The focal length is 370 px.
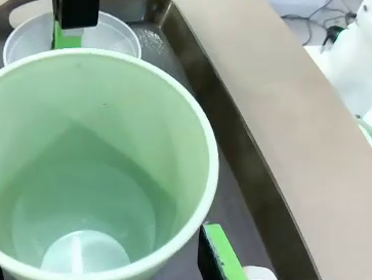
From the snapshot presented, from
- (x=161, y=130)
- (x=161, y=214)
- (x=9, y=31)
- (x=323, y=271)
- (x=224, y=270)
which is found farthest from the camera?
(x=9, y=31)

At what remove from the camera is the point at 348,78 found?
57.2 cm

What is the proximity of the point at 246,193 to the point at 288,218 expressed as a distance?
0.04m

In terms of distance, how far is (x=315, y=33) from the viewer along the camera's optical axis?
2.15 m

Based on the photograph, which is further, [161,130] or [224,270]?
[161,130]

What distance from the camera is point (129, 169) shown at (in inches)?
6.98

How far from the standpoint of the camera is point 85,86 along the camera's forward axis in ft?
0.47

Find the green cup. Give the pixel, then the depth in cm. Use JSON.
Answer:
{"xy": [81, 174], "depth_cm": 18.4}

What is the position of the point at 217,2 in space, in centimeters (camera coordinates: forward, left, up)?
(47.7, -4.6, 18.3)

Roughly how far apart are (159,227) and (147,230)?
2.1cm

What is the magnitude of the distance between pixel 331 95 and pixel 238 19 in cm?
15.2

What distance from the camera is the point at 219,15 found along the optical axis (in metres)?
0.46

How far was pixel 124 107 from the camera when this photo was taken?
151 mm

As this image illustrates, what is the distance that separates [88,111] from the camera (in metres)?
0.15

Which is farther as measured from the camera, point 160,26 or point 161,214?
point 160,26

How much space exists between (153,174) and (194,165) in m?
0.04

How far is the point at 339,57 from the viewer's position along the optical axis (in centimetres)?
58.1

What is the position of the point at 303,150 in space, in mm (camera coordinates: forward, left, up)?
(354, -116, -11)
